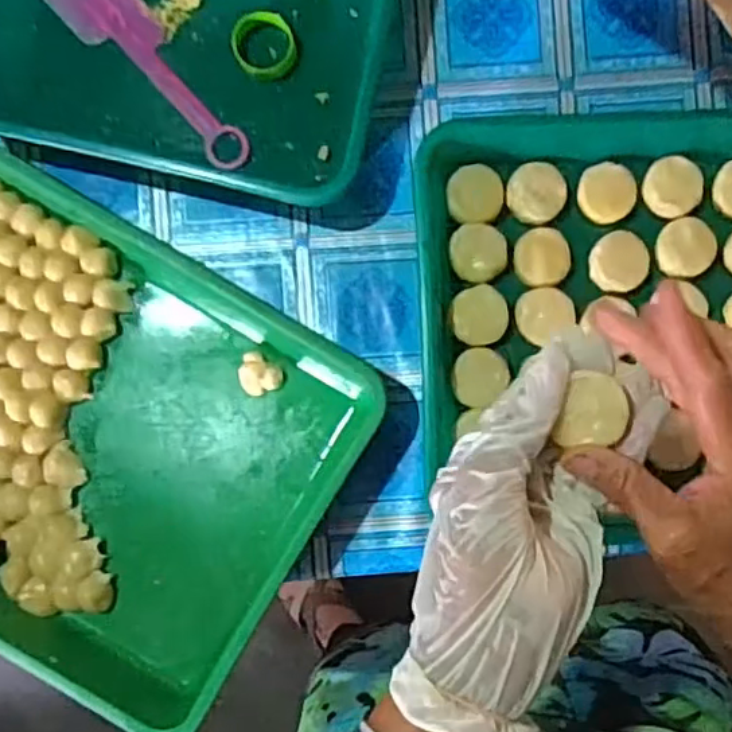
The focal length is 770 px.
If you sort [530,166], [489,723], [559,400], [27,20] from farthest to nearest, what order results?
[27,20] > [530,166] > [559,400] > [489,723]

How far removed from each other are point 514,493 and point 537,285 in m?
0.223

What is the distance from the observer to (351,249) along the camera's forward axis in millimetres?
553

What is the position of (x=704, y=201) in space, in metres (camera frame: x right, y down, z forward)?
(0.231, -0.112, 0.517)

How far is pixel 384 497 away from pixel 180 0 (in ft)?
1.207

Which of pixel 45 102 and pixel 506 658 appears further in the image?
pixel 45 102

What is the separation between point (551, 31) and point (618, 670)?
0.460 meters

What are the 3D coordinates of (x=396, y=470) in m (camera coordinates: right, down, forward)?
(0.022, 0.073, 0.531)

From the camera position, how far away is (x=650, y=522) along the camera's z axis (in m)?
0.328

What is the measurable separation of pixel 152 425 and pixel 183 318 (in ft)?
0.253

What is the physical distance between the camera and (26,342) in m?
0.552

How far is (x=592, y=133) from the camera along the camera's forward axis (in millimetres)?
533

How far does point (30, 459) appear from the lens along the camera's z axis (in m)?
0.547

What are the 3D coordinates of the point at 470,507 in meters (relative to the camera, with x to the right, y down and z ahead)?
(0.046, 0.062, 0.332)

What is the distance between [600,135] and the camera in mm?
532

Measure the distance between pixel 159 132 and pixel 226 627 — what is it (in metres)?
0.341

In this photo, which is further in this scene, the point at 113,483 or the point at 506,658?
the point at 113,483

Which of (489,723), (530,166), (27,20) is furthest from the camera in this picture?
(27,20)

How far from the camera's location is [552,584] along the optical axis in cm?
32.5

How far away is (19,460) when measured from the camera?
0.545 metres

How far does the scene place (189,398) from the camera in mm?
549

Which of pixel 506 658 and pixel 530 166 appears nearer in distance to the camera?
pixel 506 658

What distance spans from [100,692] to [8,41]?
1.441 feet
